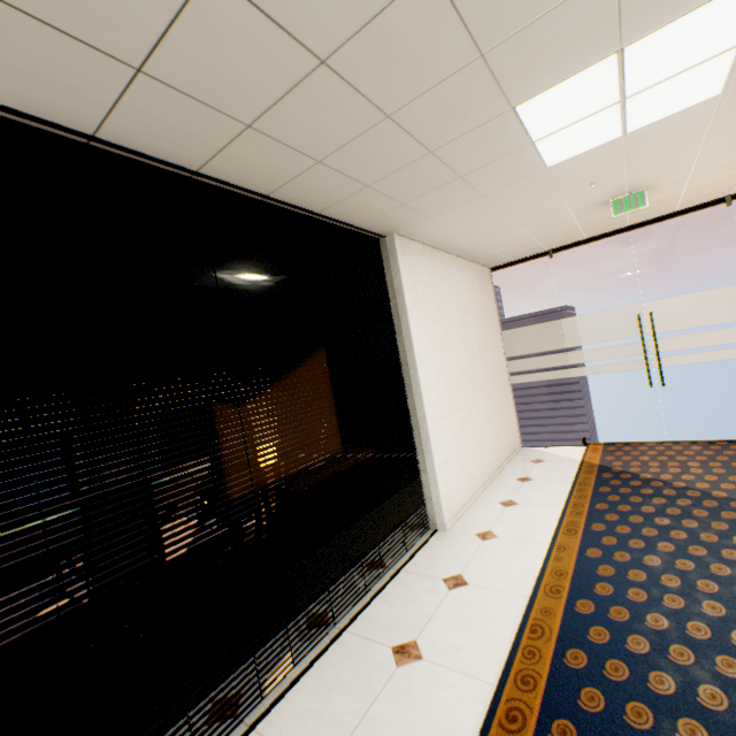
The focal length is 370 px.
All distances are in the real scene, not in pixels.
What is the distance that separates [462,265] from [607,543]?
3.62m

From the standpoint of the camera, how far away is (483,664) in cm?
204

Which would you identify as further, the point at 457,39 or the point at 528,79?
the point at 528,79

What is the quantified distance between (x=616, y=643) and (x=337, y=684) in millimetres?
1561

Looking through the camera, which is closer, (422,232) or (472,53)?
(472,53)

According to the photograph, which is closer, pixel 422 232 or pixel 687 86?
pixel 687 86

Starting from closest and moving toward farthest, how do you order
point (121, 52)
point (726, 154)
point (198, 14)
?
point (198, 14), point (121, 52), point (726, 154)

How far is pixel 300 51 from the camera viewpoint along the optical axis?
4.75ft

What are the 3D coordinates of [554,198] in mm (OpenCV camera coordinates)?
(1774, -1611, 3494)

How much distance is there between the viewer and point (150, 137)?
1.77 m

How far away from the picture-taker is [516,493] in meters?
4.24

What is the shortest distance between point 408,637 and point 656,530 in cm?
223

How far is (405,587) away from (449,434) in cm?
162

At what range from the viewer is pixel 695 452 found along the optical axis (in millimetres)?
4500

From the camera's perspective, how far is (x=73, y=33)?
4.03 ft

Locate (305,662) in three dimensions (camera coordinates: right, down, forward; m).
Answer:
(-0.39, 1.83, 2.28)

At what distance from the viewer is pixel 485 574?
285 centimetres

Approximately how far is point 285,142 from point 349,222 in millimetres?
1252

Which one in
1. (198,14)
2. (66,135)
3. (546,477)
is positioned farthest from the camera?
(546,477)

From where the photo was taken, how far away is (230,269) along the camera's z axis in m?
2.30

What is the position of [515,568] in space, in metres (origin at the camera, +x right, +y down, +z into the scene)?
(1.14, 1.55, 2.85)

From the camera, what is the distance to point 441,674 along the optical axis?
6.64 feet

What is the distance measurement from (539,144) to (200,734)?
3.86 meters
